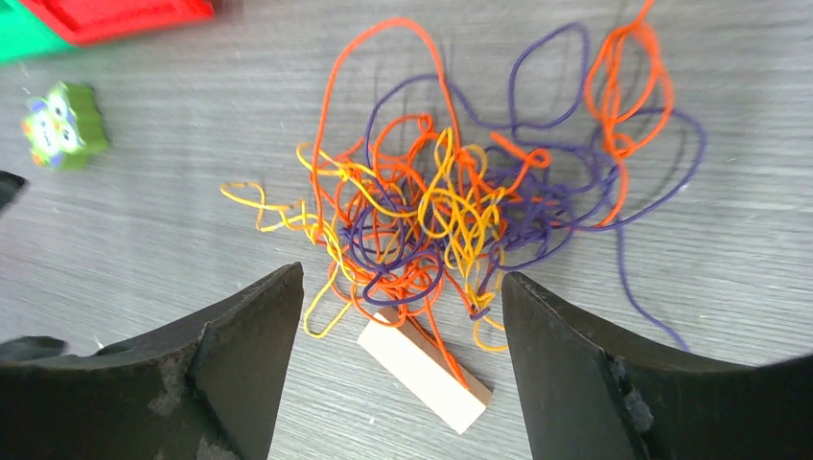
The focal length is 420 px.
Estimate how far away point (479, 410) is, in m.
0.210
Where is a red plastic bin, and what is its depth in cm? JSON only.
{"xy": [88, 21], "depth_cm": 24.8}
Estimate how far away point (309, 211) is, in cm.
25.0
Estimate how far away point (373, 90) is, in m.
0.221
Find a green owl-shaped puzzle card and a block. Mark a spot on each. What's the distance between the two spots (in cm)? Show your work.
Green owl-shaped puzzle card: at (63, 126), depth ≈ 30.5 cm
Block: at (396, 345), depth ≈ 22.4 cm
Offset in the image plane ≈ 28.6 cm
Depth offset = 30.5 - 22.4 = 8.1 cm
Distance = sqrt(offset in the image plane^2 + depth offset^2) = sqrt(28.6^2 + 8.1^2) = 29.7 cm
